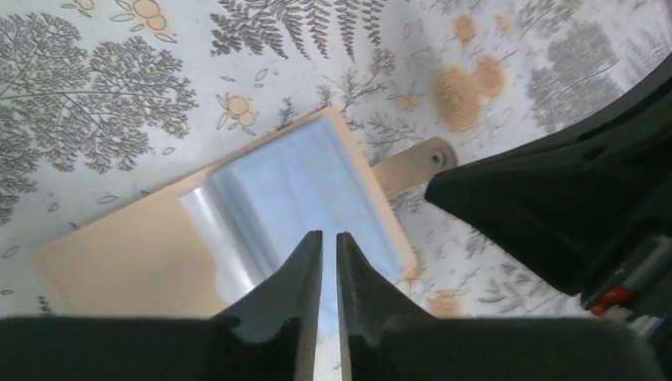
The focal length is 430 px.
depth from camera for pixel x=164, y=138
I'd say 19.4 centimeters.

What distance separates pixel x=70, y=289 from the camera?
About 16.9 centimeters from the camera.

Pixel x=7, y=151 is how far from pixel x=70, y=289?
Approximately 5.9 centimeters.

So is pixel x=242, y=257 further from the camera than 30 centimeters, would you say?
no

